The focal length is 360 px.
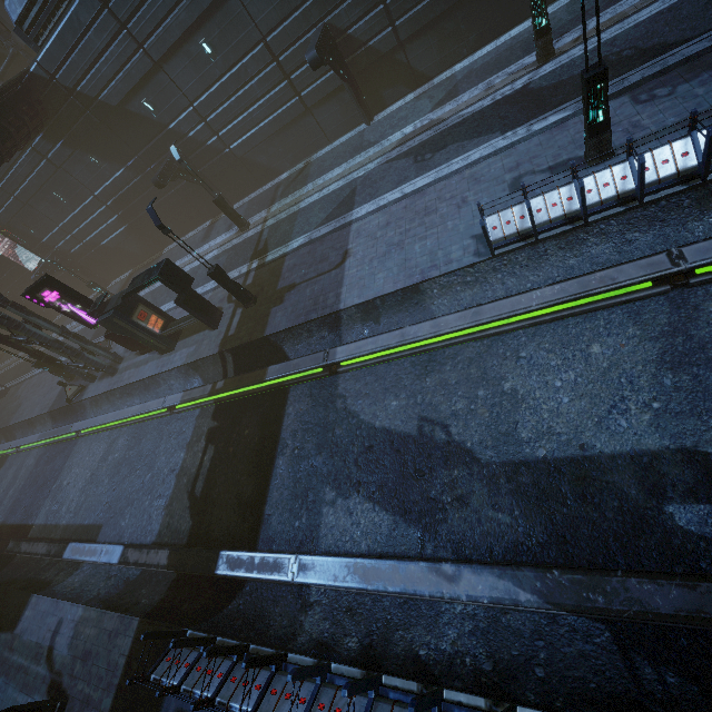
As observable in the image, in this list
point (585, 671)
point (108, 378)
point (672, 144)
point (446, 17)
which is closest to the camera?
point (585, 671)

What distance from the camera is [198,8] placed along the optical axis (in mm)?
17578

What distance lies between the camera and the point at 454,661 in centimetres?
680

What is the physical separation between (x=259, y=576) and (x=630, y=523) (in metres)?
8.94

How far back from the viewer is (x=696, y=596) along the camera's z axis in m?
5.50

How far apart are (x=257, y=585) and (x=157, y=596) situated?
4.24m

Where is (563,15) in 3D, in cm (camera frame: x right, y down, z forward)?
(904, -1485, 1551)

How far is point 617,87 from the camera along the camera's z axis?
37.7 ft

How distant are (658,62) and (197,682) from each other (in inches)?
838

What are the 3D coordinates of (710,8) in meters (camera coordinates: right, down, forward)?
(11.03, -10.83, 11.09)

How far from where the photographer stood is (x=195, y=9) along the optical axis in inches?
694

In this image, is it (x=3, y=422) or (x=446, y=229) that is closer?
(x=446, y=229)

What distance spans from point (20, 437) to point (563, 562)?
3810 cm

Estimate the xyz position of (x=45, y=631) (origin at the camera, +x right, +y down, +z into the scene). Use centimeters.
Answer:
(-1138, 1007, 1302)

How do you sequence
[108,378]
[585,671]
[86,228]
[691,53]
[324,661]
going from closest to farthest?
[585,671] → [324,661] → [691,53] → [108,378] → [86,228]

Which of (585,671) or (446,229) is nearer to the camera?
(585,671)

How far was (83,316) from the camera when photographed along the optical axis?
1888 centimetres

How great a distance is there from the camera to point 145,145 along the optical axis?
23953 mm

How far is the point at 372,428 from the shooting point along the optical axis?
11195 mm

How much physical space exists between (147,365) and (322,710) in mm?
18733

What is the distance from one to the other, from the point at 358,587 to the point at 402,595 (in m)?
1.01

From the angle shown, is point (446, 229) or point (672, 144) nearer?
point (672, 144)

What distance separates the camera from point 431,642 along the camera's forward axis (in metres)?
7.30
